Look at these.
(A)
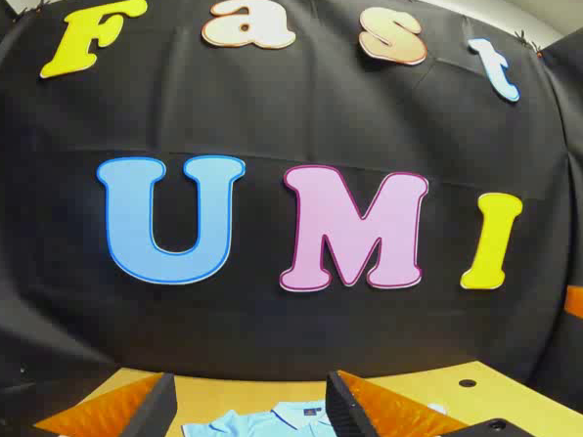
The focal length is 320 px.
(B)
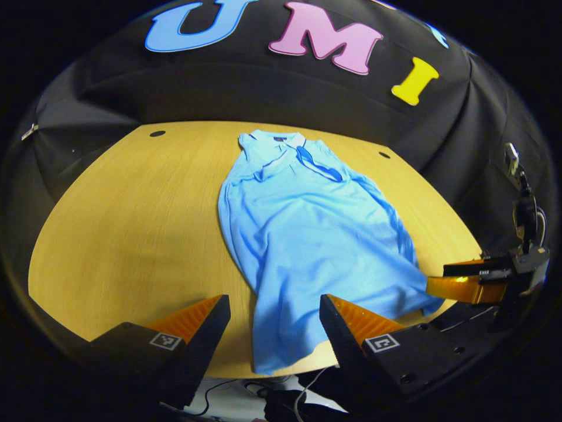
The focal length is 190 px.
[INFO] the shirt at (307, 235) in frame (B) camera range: 10.0 in.
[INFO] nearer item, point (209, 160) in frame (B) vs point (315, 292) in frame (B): Point (315, 292) in frame (B).
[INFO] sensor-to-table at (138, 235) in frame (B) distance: 7.8 in.
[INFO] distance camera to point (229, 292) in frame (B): 7.0 in.
